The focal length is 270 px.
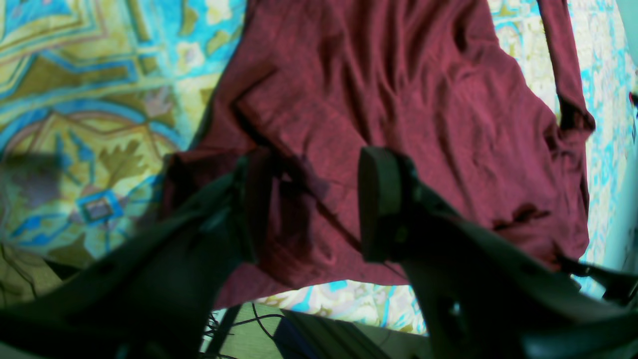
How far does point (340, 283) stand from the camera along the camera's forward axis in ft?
0.639

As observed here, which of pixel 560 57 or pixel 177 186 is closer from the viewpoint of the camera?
pixel 177 186

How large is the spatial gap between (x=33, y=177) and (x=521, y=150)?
38.8cm

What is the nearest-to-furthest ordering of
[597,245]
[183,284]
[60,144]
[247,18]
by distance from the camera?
1. [183,284]
2. [60,144]
3. [247,18]
4. [597,245]

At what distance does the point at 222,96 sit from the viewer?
13.6 cm

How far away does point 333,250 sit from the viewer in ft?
0.568

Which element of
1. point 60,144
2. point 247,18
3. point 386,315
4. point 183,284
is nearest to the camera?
point 183,284

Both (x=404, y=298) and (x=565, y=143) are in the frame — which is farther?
(x=565, y=143)

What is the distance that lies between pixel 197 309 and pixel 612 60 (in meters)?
0.827

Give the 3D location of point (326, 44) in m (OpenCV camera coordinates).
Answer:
(0.001, -0.083, 0.164)

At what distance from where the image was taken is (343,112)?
175 millimetres

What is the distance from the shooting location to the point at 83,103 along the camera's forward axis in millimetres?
109

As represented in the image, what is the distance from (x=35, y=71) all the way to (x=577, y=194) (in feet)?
1.948

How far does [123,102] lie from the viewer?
4.58 inches

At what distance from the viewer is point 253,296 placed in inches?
6.16

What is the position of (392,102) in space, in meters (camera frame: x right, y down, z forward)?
(0.048, -0.056, 0.192)

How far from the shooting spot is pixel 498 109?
0.270m

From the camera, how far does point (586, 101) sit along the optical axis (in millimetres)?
463

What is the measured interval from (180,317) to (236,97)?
0.345 feet

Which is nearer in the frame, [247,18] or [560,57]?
[247,18]

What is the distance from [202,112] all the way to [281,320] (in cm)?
45.9

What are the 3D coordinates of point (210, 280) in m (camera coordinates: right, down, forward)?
(-0.035, 0.031, 0.084)

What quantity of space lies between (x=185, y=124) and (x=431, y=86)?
0.181 meters
